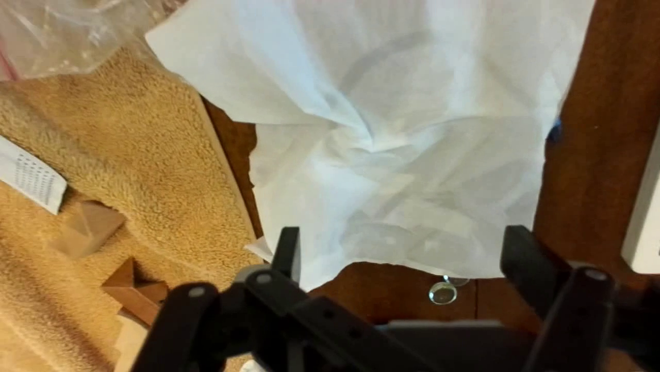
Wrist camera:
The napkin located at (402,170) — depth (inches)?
8.6 inches.

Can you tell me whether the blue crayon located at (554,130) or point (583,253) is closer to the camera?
The blue crayon located at (554,130).

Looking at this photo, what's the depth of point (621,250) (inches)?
9.6 inches.

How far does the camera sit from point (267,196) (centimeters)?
22.5 centimeters.

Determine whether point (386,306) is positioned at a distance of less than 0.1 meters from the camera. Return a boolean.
False

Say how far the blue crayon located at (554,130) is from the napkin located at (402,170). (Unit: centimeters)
8.6 centimeters.

